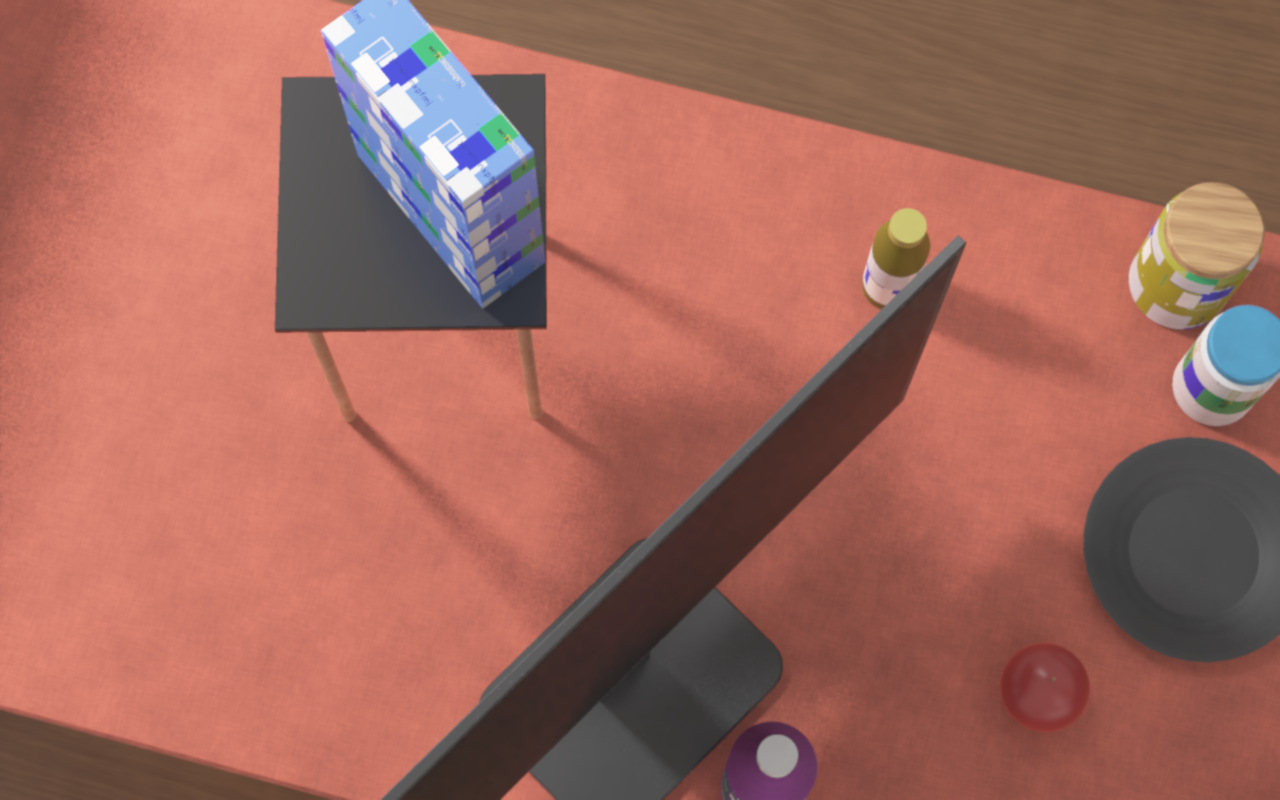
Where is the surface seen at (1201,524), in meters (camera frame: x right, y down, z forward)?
(0.479, 0.106, 2.030)

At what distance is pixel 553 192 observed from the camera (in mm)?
2115

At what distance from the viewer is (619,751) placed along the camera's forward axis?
1.970 metres

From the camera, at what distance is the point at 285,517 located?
6.671 feet

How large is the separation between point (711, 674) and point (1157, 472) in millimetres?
420

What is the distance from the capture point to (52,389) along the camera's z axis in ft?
6.771

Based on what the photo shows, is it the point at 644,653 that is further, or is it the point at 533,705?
the point at 644,653

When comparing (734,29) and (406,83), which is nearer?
(406,83)

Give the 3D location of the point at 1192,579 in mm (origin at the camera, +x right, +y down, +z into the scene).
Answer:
(468, 152, 2017)

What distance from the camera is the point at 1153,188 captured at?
3.002 m

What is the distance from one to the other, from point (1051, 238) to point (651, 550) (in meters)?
0.732

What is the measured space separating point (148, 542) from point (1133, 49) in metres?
1.577

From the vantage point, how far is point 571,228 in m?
2.106

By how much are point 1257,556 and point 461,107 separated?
0.853 meters

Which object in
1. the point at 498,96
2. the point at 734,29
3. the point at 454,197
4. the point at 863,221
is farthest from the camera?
the point at 734,29

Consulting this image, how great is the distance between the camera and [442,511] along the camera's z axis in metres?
2.035

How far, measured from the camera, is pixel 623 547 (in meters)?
2.027

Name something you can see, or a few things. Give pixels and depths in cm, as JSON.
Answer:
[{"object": "box", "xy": [438, 145], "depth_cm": 155.7}, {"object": "bottle", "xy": [895, 256], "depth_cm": 197.1}]
